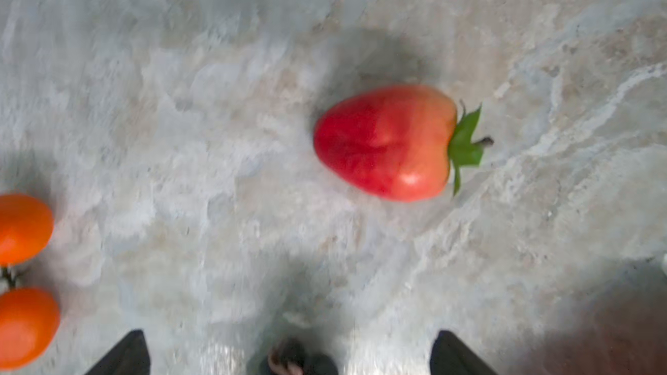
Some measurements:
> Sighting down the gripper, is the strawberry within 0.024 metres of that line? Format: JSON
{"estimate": false}
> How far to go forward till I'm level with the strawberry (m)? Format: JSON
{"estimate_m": 0.091}
